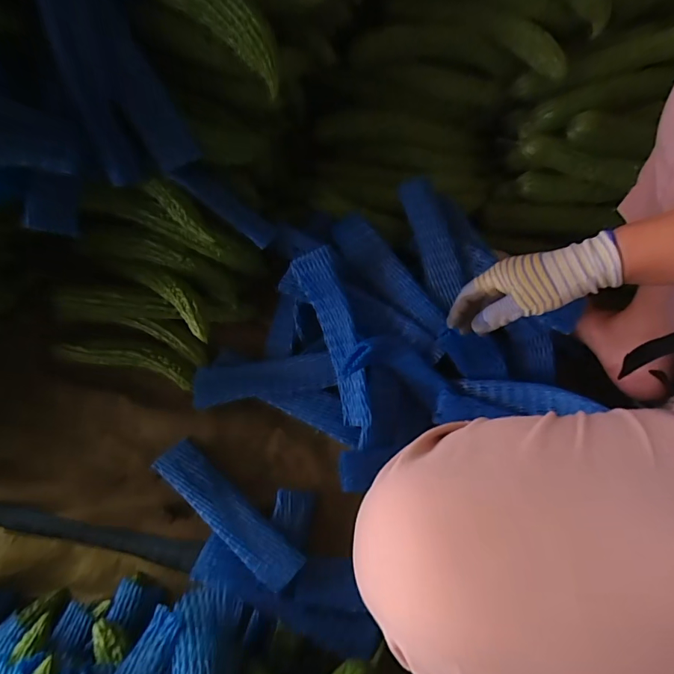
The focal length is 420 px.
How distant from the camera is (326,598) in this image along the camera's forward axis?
514mm

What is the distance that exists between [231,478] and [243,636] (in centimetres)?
18.4

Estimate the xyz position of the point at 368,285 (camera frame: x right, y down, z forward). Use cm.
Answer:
(4.2, -6.9, 55.6)

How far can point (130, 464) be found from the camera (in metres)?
0.583

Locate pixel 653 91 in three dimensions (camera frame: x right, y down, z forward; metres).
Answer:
(0.393, -0.305, 0.516)

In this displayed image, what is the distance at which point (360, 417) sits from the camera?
21.46 inches

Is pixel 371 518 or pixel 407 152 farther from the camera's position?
pixel 407 152

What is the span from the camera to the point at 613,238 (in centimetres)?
36.3

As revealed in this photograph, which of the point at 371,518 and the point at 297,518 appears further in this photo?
the point at 297,518

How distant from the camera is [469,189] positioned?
2.085ft

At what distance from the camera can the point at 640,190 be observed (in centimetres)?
49.7

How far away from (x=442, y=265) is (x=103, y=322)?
495 millimetres

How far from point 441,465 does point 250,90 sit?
1.560 feet

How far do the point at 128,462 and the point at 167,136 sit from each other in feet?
1.415

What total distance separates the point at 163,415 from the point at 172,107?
1.307 feet

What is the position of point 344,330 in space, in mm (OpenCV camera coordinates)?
(9, -8, 545)

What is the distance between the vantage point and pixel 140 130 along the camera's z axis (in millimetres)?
461

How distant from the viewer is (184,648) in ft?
1.367

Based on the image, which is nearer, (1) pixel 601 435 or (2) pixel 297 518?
(1) pixel 601 435

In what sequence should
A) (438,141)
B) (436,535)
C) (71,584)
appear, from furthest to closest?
1. (438,141)
2. (71,584)
3. (436,535)

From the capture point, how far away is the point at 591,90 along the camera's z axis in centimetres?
54.8

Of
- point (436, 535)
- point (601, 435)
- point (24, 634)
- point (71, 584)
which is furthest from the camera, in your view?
point (71, 584)

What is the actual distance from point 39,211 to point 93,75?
0.156 metres
